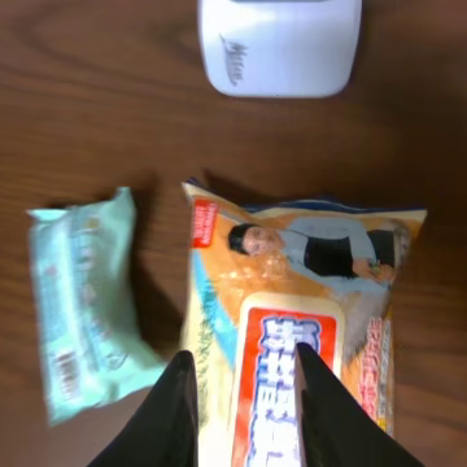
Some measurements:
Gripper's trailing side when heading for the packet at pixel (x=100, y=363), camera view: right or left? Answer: Right.
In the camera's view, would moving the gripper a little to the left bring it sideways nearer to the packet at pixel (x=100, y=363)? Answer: Yes.
